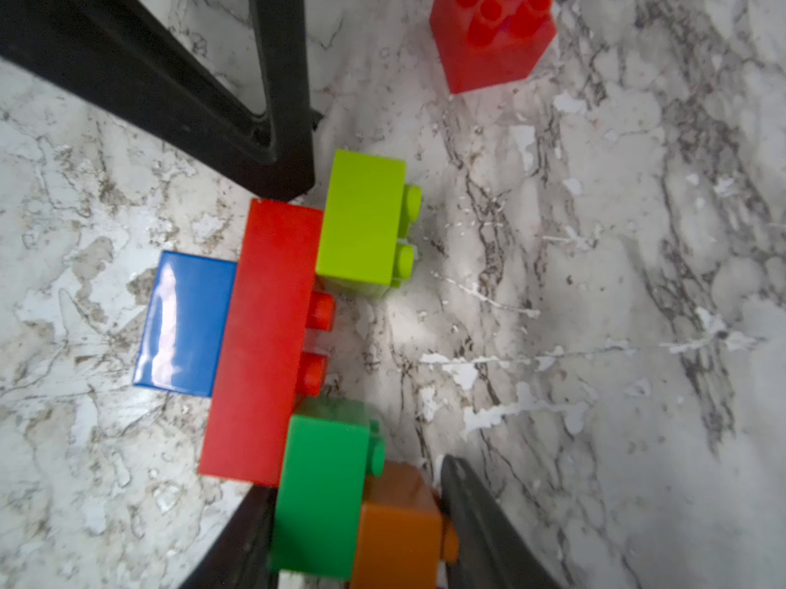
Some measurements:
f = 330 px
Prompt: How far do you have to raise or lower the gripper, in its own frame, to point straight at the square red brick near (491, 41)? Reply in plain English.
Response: The TCP, moving up or down in the end effector's frame to center on the square red brick near (491, 41), needs to go 4.3 inches up.

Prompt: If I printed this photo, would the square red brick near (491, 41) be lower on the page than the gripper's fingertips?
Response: No.

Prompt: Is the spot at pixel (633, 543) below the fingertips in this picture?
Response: Yes.

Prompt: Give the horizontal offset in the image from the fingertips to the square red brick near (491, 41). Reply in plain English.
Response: To be in line with the square red brick near (491, 41), the fingertips should slide 1.7 inches right.

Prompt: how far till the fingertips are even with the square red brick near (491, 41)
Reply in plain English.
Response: The gripper's remaining advance to be level with the square red brick near (491, 41) is 2.7 inches.

